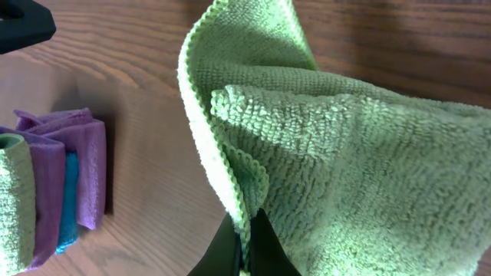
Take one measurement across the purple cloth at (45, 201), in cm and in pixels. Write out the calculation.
Actual span ≈ 13.1 cm
Endpoints: (31, 134), (55, 250)
Span in the image = √((55 − 31)² + (250 − 134)²) = 118 px
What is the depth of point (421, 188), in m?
0.107
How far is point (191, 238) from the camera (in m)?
0.236
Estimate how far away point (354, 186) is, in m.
0.113
